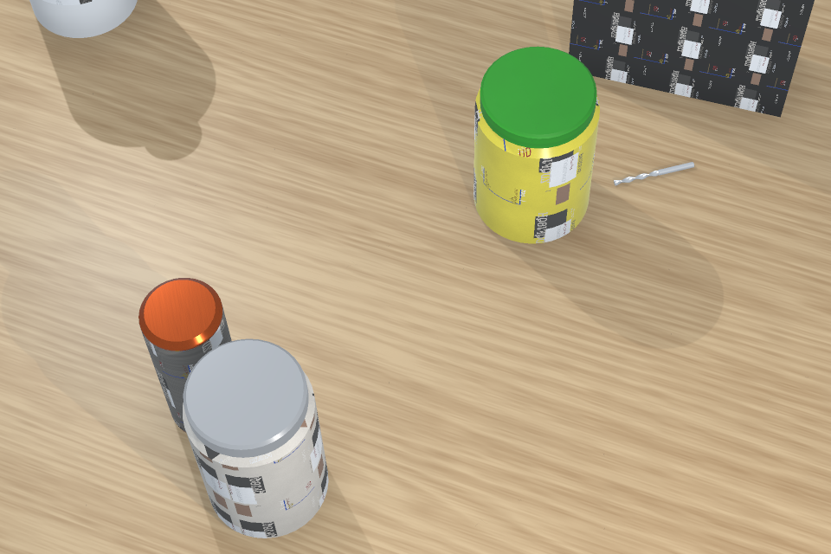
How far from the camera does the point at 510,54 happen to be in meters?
1.07

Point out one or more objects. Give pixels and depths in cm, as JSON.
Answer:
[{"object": "jar", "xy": [256, 437], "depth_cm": 91.7}]

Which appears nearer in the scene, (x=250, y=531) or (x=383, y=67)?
(x=250, y=531)

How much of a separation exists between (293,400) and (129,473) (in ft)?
0.62

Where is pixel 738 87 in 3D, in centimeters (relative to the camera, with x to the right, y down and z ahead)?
(24.8, -14.5, 118.7)

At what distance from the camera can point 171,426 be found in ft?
3.53

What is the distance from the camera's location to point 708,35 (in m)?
1.15

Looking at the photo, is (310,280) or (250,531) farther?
(310,280)

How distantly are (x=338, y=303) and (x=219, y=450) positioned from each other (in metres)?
0.23

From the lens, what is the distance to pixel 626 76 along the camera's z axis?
121.5 cm

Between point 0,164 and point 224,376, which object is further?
point 0,164

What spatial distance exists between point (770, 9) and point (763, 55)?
5.1 cm

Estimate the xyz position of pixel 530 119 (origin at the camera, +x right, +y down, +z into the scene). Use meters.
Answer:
(0.077, -0.107, 1.042)

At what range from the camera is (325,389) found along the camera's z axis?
108.9 centimetres

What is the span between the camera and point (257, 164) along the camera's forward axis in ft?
3.91

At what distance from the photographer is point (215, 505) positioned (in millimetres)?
1014

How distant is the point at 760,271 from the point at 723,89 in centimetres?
15.5

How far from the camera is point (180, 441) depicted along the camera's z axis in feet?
3.51
